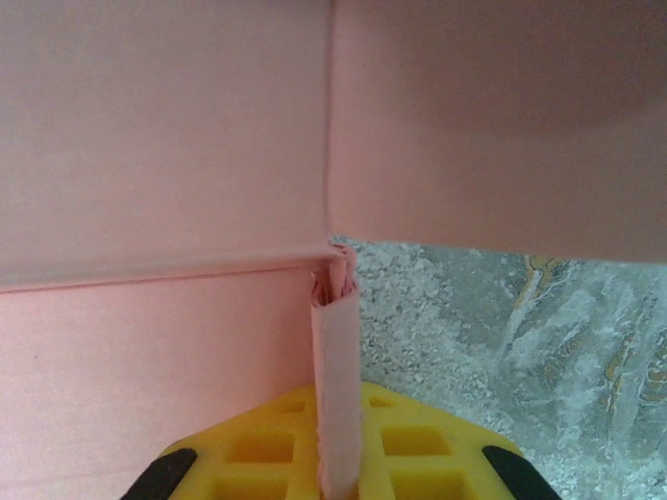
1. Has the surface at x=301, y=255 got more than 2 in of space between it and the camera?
yes
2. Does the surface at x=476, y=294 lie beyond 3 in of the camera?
yes
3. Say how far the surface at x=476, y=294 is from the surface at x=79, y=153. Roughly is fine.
Best guess: 4 in.
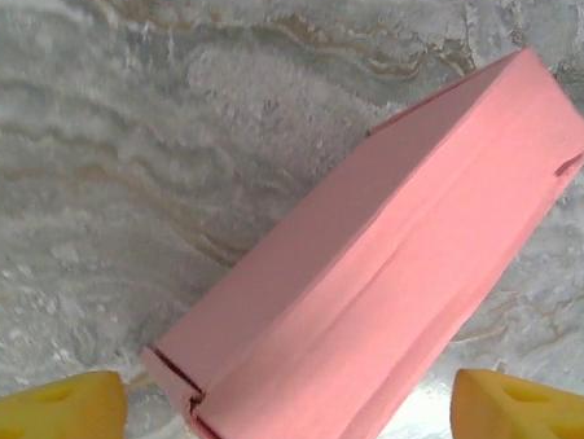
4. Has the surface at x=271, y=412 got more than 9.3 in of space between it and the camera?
no
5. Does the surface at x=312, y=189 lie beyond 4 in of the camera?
yes
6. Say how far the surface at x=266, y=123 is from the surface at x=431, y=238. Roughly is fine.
Best guess: 5 in.
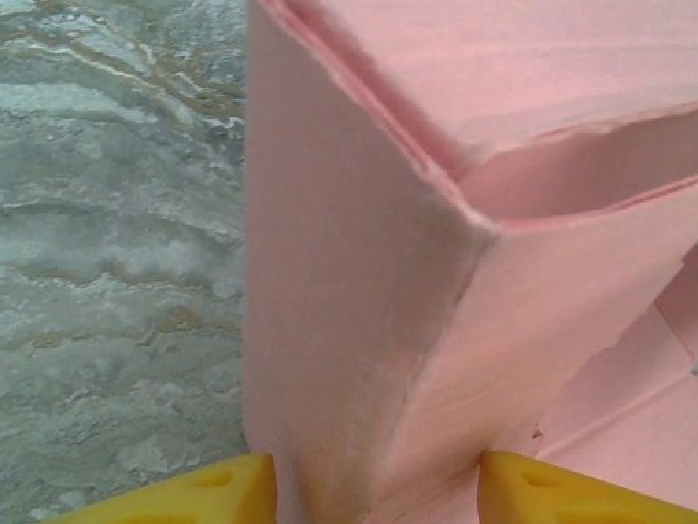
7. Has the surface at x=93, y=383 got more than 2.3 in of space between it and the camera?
yes
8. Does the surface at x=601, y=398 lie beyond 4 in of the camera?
yes
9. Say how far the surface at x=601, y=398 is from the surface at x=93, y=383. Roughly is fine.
Best guess: 6 in.
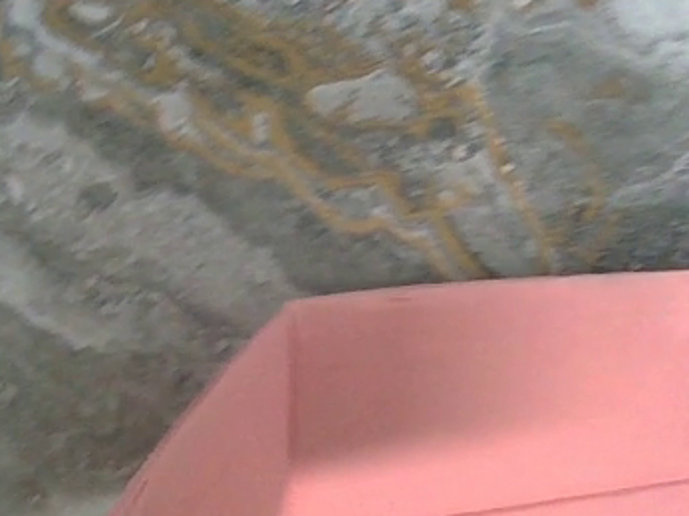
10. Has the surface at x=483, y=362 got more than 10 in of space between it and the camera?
no
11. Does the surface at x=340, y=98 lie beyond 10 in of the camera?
no
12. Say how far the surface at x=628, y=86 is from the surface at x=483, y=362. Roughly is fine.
Best guess: 2 in.
